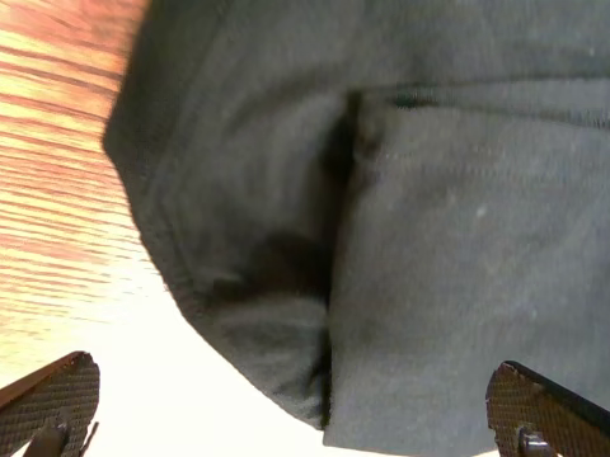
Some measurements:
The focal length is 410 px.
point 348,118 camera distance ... 14.4 centimeters
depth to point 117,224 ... 15.2 centimeters
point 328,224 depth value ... 15.8 centimeters
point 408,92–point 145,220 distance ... 10.4 centimeters
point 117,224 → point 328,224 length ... 7.9 centimeters
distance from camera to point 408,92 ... 14.3 centimeters
